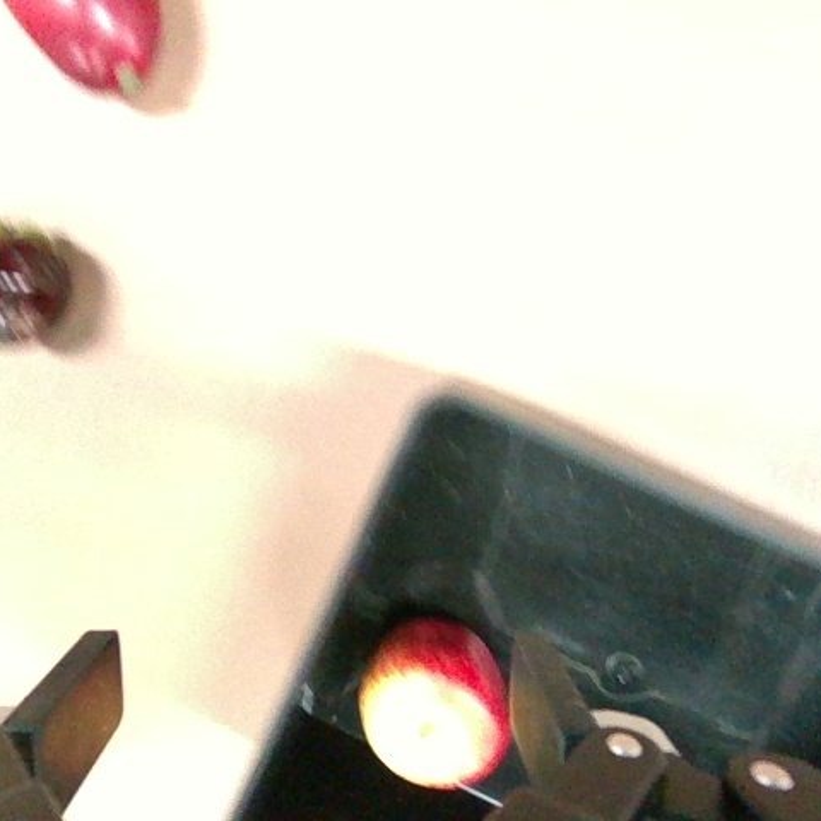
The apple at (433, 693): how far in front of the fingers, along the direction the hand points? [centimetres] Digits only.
13.7
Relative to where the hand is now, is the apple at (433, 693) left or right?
right
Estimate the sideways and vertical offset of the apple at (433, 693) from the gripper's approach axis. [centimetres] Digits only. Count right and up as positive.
4.5, -7.8
